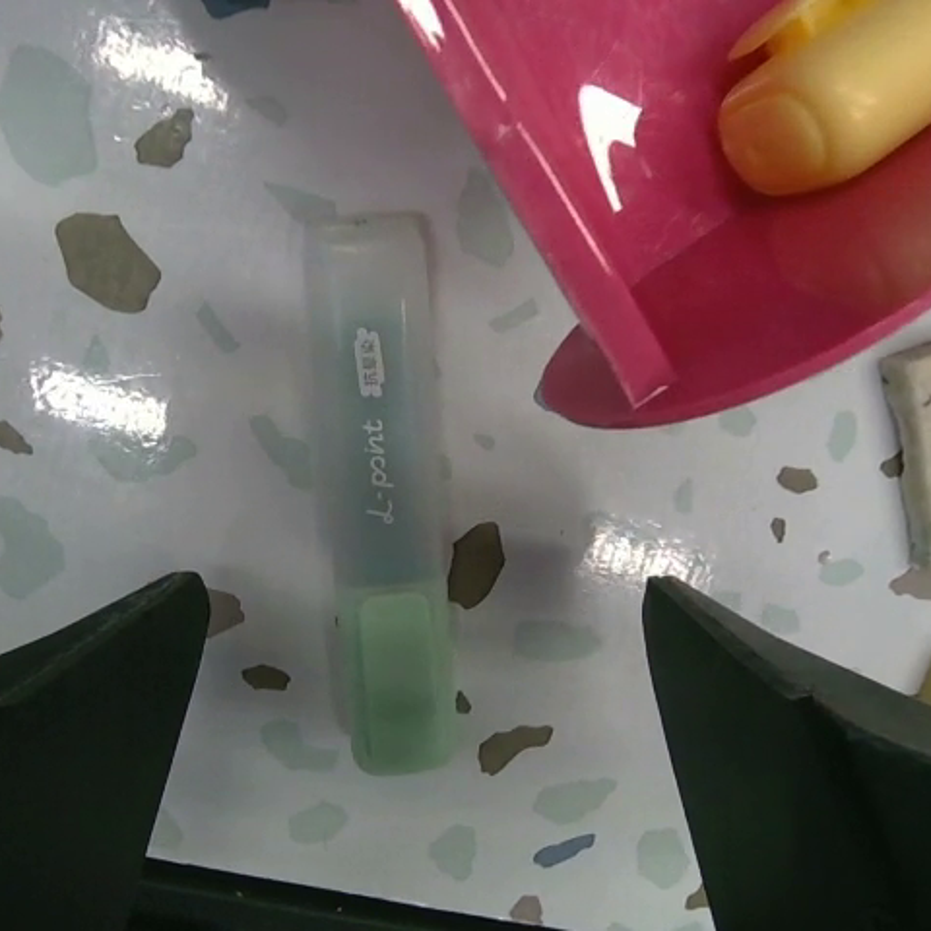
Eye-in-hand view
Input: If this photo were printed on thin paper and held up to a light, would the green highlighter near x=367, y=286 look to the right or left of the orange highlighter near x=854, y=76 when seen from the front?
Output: Left.
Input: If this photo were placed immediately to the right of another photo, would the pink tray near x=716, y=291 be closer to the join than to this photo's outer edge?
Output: No.
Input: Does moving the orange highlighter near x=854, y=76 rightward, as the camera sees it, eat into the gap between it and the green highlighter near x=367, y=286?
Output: No.
